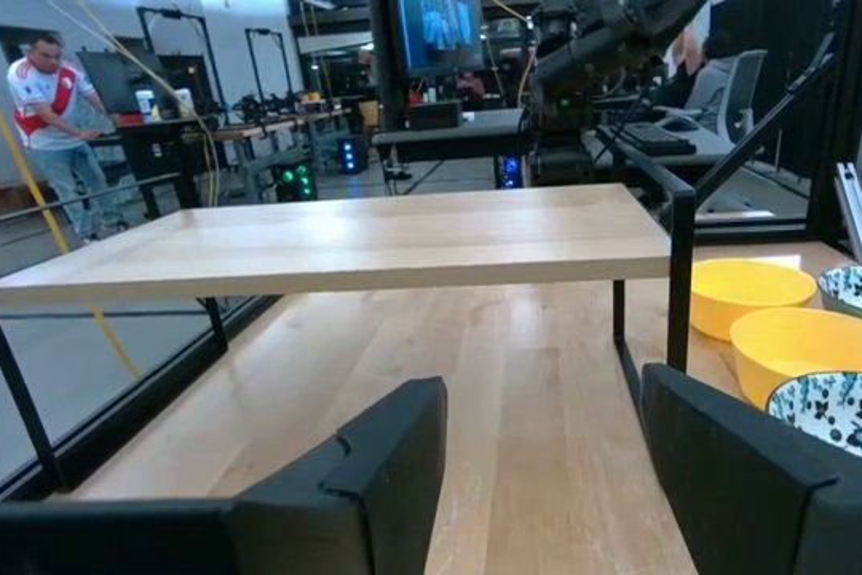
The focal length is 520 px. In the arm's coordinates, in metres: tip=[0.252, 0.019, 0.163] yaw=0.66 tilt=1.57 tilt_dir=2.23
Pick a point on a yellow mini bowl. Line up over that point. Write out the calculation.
Yellow mini bowl: at (794, 342)
Spot straight below the gripper: below the image
Gap right in the image ≈ 0.230 m
Gap up in the image ≈ 0.291 m
Image right, in the arm's axes = (cos(yaw), sin(yaw)) = (cos(0.66), sin(0.66)) = (0.790, 0.613)
Image up, in the arm's axes = (-sin(yaw), cos(yaw)) = (-0.613, 0.790)
Move = gap right * image right + gap up * image up = 0.230 * (0.790, 0.613) + 0.291 * (-0.613, 0.790) = (0.003, 0.371) m
Target = tip + move = (0.252, 0.019) + (0.003, 0.371) = (0.255, 0.390) m
Distance to move = sqrt(0.003^2 + 0.371^2) = 0.371 m
Lined up already (within 0.02 m)? 0.371 >= 0.02, so no
